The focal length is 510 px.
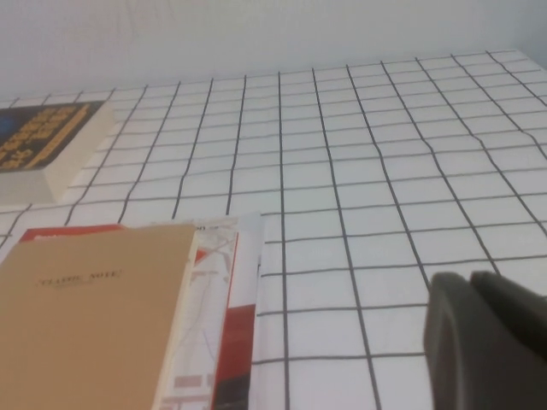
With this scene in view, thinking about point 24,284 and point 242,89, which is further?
point 242,89

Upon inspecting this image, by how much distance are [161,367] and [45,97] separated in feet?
1.967

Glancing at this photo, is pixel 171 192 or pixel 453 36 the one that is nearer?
pixel 171 192

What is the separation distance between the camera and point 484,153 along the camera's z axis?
0.485 metres

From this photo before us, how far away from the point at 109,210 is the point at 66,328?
17.9 cm

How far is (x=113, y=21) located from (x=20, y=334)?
1.719 ft

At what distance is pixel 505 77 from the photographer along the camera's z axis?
2.090ft

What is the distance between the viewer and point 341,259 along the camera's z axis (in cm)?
37.7

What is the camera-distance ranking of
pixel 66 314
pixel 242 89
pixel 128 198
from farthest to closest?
pixel 242 89 > pixel 128 198 > pixel 66 314

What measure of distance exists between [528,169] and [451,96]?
18.0 cm

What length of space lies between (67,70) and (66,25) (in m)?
0.064

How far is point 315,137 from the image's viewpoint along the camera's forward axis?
55.2 cm

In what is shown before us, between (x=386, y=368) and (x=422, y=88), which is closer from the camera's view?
(x=386, y=368)

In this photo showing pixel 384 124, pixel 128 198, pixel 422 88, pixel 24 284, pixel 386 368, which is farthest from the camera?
pixel 422 88

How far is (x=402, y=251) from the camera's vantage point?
0.378m

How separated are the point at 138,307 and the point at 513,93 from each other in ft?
1.616

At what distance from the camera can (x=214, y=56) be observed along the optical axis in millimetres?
734

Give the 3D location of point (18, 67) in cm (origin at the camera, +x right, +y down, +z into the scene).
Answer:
(-35.4, -20.6, 74.2)

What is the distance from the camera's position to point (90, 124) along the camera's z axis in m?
0.578

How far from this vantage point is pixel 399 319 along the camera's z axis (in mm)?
322

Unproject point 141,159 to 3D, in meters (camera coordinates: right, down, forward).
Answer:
(-0.134, -0.055, 0.552)

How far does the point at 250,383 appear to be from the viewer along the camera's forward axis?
0.293 meters

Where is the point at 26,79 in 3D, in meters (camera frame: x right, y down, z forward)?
(-0.347, -0.191, 0.752)
